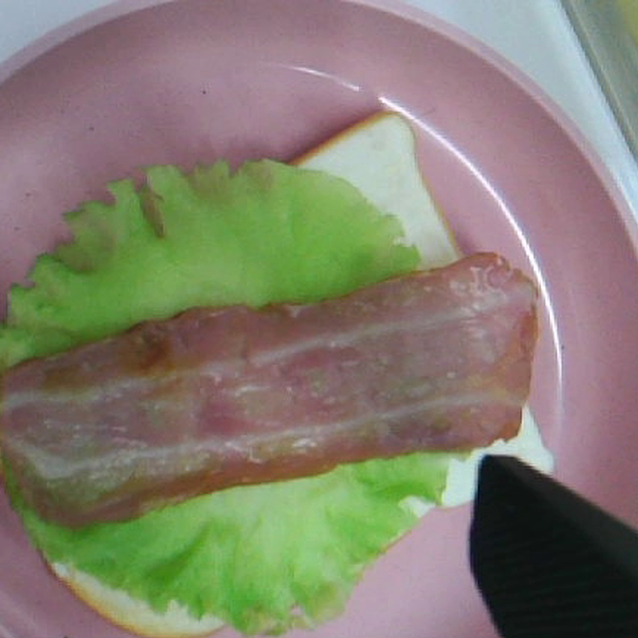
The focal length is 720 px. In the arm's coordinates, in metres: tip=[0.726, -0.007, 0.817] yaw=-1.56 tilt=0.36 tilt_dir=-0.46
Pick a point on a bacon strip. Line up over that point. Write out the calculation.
Bacon strip: pixel (205, 400)
Going straight down, the gripper lands at: (185, 456)
Error right in the image ≈ 0.004 m
Error up in the image ≈ 0.012 m
Image right, in the arm's axes = (cos(yaw), sin(yaw)) = (cos(-1.56), sin(-1.56)) = (0.011, -1.000)
Image up, in the arm's axes = (-sin(yaw), cos(yaw)) = (1.000, 0.011)
Move = error right × image right + error up × image up = 0.004 × (0.011, -1.000) + 0.012 × (1.000, 0.011) = (0.012, -0.004) m
Goal = tip + move = (0.726, -0.007) + (0.012, -0.004) = (0.738, -0.011) m
Distance to move = √(0.012² + (-0.004)²) = 0.013 m
Lined up before the move (within 0.02 m)? 0.013 < 0.02, so yes
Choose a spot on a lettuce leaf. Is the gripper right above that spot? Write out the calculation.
Lettuce leaf: pixel (271, 557)
Going straight down, the gripper lands at: (185, 456)
Error right in the image ≈ 0.025 m
Error up in the image ≈ -0.029 m
Image right, in the arm's axes = (cos(yaw), sin(yaw)) = (cos(-1.56), sin(-1.56)) = (0.011, -1.000)
Image up, in the arm's axes = (-sin(yaw), cos(yaw)) = (1.000, 0.011)
Move = error right × image right + error up × image up = 0.025 × (0.011, -1.000) + (-0.029) × (1.000, 0.011) = (-0.029, -0.025) m
Goal = tip + move = (0.726, -0.007) + (-0.029, -0.025) = (0.697, -0.032) m
Distance to move = √((-0.029)² + (-0.025)²) = 0.038 m
Lined up (within 0.02 m)? 0.038 ≥ 0.02, so no
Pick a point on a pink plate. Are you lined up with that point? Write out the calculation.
Pink plate: pixel (183, 84)
Going straight down, the gripper lands at: (185, 456)
Error right in the image ≈ 0.002 m
Error up in the image ≈ 0.089 m
Image right, in the arm's axes = (cos(yaw), sin(yaw)) = (cos(-1.56), sin(-1.56)) = (0.011, -1.000)
Image up, in the arm's axes = (-sin(yaw), cos(yaw)) = (1.000, 0.011)
Move = error right × image right + error up × image up = 0.002 × (0.011, -1.000) + 0.089 × (1.000, 0.011) = (0.089, -0.001) m
Goal = tip + move = (0.726, -0.007) + (0.089, -0.001) = (0.815, -0.008) m
Distance to move = √(0.089² + (-0.001)²) = 0.089 m
Lined up (within 0.02 m)? 0.089 ≥ 0.02, so no
